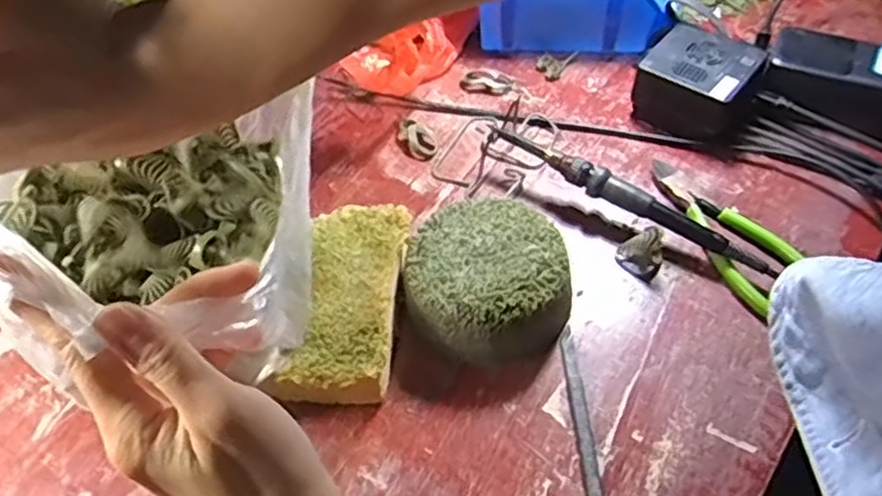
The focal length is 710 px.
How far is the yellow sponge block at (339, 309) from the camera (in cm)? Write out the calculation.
Edge pixels: (350, 205), (320, 404)
Physical span: about 12.9 cm
Span in the image = sqrt((350 - 320)^2 + (404 - 205)^2) = 201 px
Distance = focal length * physical span / span in the image = 710 * 12.9 / 201 = 45.6 cm
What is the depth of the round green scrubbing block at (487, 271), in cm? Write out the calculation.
Edge pixels: (402, 281), (570, 281)
Physical span: about 10.9 cm
Span in the image = 570 - 402 = 168 px
Distance = focal length * physical span / span in the image = 710 * 10.9 / 168 = 46.1 cm
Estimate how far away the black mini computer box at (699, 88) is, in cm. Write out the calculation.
Edge pixels: (636, 66), (751, 105)
Physical span: about 9.6 cm
Span in the image = sqrt((751 - 636)^2 + (105 - 66)^2) = 121 px
Distance = focal length * physical span / span in the image = 710 * 9.6 / 121 = 56.3 cm
